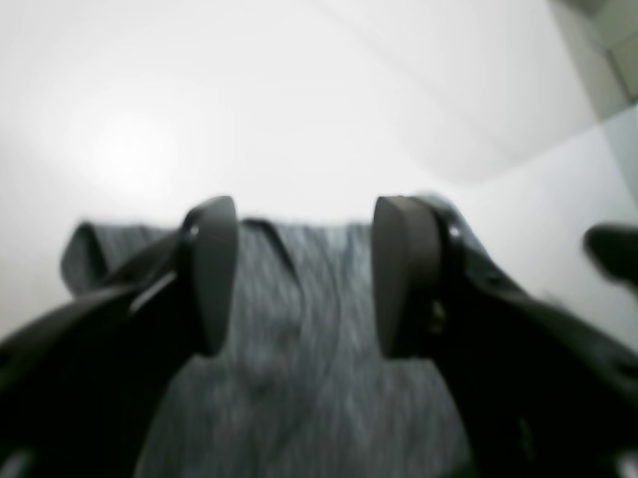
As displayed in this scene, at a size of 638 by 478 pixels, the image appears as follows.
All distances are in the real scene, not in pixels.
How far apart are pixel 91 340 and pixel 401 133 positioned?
282 mm

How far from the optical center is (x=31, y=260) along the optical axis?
156 mm

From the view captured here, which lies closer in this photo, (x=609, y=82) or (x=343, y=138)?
(x=343, y=138)

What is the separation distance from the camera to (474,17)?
0.45 m

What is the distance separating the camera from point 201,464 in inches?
6.33

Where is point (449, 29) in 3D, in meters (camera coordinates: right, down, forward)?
(0.135, -0.218, 0.403)

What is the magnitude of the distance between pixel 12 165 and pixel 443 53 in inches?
14.46

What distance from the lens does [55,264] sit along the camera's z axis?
0.16 metres

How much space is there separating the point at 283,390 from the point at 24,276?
0.406ft

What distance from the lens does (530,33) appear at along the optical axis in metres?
0.51

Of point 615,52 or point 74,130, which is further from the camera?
point 615,52

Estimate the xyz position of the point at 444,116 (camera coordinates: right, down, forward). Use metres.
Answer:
(0.110, -0.108, 0.343)

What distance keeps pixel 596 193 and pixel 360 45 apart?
325 mm

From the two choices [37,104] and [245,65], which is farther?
[245,65]

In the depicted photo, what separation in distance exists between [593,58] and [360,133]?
1.815ft

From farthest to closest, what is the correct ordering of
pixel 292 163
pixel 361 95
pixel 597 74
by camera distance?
pixel 597 74 → pixel 361 95 → pixel 292 163

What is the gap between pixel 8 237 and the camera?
15.6 centimetres

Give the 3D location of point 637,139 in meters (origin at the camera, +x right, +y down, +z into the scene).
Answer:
(0.467, -0.145, 0.570)

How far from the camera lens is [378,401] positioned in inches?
8.21

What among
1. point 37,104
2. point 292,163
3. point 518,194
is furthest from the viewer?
point 518,194

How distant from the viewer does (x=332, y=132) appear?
0.878 ft

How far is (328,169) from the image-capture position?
0.830 feet

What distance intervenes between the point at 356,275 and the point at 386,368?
2.20 inches
